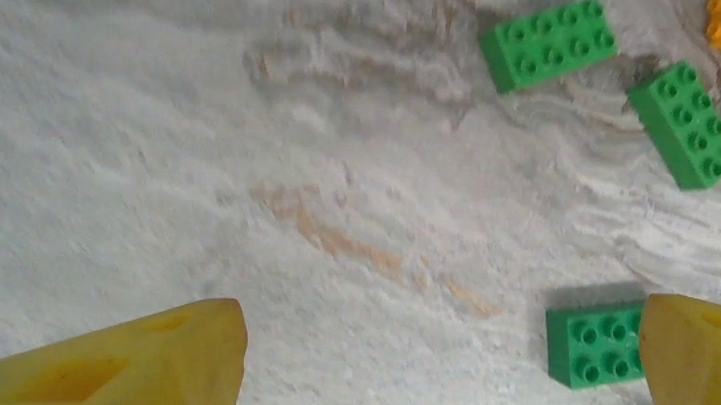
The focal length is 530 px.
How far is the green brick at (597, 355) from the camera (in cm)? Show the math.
True size ≈ 3.4 cm
Opposite edges: (592, 306), (601, 385)
Size in pixels = √((601 - 592)² + (385 - 306)²) = 80 px
Distance from the camera = focal length × true size / size in pixels = 530 × 3.4 / 80 = 22.5 cm
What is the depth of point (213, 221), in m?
0.212
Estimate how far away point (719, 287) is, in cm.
28.9
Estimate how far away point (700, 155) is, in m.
0.274
